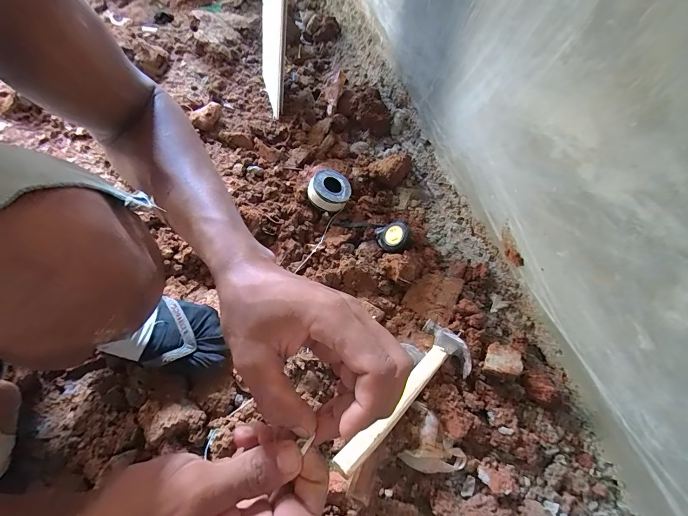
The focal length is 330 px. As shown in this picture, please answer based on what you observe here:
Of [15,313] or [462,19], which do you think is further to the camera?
[462,19]

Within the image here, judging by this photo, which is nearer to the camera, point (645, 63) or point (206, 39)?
point (645, 63)

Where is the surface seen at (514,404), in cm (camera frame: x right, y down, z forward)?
(26.8, 23.0, 51.3)

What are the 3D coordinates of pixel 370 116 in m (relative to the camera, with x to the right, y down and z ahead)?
(0.066, -0.357, 0.825)

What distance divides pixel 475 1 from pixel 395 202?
14.62 inches

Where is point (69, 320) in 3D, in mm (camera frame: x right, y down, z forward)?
(-139, 32, 165)

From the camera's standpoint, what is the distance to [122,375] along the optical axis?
0.531 meters

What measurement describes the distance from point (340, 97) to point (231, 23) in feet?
1.481

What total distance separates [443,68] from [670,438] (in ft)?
2.151

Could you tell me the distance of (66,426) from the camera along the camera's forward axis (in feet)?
1.652

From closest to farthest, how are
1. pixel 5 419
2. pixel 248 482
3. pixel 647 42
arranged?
pixel 248 482, pixel 647 42, pixel 5 419

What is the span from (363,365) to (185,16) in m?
1.266

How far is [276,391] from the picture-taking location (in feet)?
0.668

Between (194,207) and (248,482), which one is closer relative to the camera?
(248,482)

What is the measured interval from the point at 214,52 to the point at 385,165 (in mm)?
629

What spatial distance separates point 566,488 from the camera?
18.19 inches

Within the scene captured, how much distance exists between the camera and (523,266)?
545 millimetres

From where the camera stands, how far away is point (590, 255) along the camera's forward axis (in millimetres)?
418

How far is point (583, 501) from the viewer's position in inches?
17.88

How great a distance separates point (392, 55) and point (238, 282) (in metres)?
0.810

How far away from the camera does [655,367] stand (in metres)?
0.367

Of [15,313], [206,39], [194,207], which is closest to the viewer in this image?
[15,313]

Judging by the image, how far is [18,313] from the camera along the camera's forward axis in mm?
148
